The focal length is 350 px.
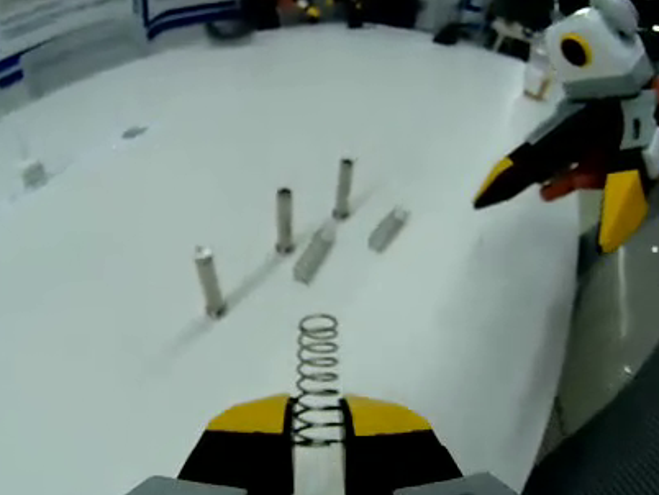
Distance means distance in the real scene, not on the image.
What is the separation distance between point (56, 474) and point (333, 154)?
41.9 centimetres

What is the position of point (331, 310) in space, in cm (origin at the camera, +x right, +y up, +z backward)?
(0.2, -4.5, -24.8)

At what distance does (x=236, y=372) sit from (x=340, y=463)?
0.085m

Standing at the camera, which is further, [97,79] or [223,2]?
[223,2]

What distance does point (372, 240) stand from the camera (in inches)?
11.57

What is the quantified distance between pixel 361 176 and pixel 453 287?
173 millimetres

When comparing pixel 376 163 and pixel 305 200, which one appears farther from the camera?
pixel 376 163

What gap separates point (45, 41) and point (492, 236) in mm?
2208

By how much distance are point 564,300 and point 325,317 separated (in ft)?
0.721

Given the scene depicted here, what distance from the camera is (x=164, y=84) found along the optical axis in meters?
0.626

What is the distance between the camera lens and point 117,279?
24.9cm

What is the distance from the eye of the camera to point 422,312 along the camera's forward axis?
251mm

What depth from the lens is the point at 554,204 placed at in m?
0.381

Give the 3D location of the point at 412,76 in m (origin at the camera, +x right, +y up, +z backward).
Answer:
(0.204, 0.409, -0.750)

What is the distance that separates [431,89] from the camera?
0.678 meters

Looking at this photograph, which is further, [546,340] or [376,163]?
[376,163]

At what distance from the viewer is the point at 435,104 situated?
0.602m

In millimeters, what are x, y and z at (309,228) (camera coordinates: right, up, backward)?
(-18, 17, -312)

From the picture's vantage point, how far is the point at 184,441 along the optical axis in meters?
0.167

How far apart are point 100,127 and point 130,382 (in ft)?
1.561

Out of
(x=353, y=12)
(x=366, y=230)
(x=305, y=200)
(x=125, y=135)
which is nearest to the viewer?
(x=366, y=230)

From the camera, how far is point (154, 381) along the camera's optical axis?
19.2 centimetres

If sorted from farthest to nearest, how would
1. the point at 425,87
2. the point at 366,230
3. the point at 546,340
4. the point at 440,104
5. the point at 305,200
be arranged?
the point at 425,87, the point at 440,104, the point at 305,200, the point at 366,230, the point at 546,340
